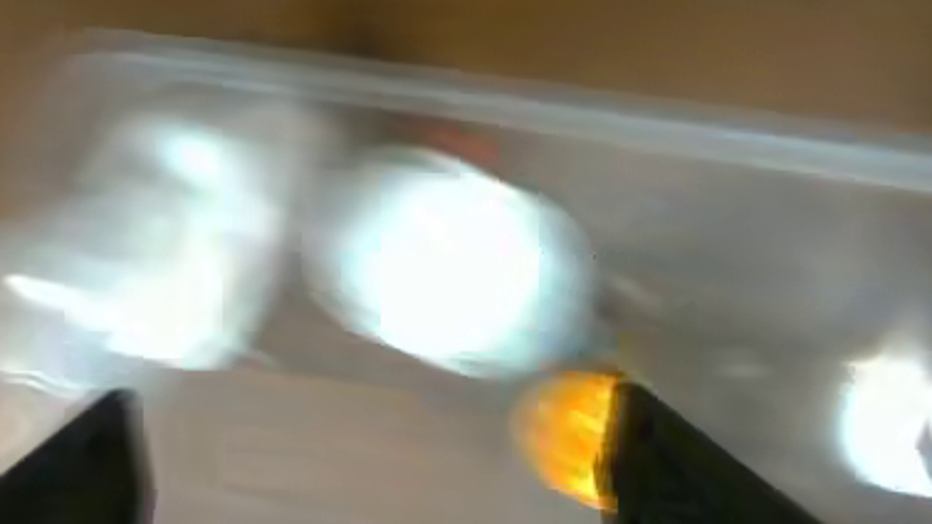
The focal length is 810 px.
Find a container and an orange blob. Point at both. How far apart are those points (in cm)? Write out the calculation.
Container: at (777, 149), depth ≈ 26.4 cm
Orange blob: at (564, 436), depth ≈ 28.4 cm
Offset in the image plane ≈ 12.1 cm
Depth offset = 28.4 − 26.4 = 2.0 cm
Distance = √(offset in the image plane² + depth offset²) = √(12.1² + 2.0²) = 12.3 cm
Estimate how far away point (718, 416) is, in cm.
27.9
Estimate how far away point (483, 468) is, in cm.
29.1
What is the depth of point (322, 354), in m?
0.290
